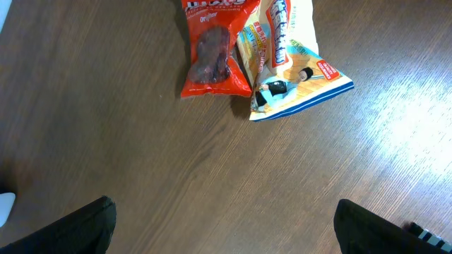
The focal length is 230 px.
Is the red snack bag near <217, 17> on the gripper's line, within 0.044 m? nope
Is the packet near <295, 80> to the gripper's left or to its right? Tell me briefly. Confirmed: right.
tcp to the red snack bag near <217, 17> along the approach axis, how far
Tell me briefly. 0.247 m forward.
Measured only along the gripper's pointing direction, how far away from the fingertips is the packet near <295, 80>? Tell me briefly. 0.216 m in the pointing direction.
